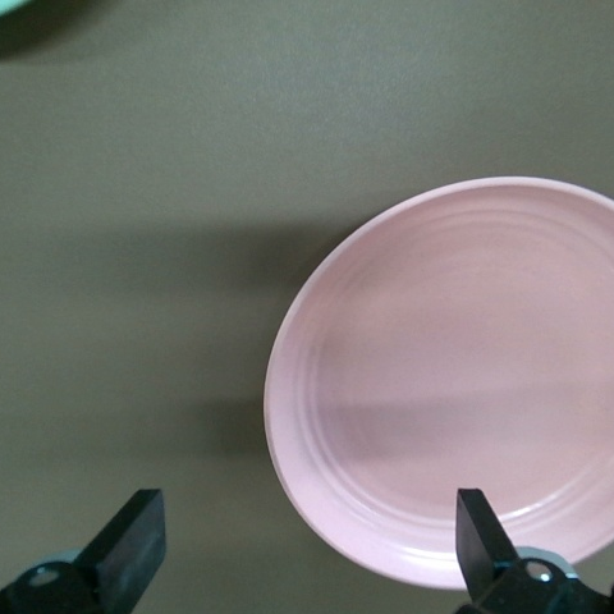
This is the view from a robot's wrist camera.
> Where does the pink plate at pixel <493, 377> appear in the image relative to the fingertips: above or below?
Above
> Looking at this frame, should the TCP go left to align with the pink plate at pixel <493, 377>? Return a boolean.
False
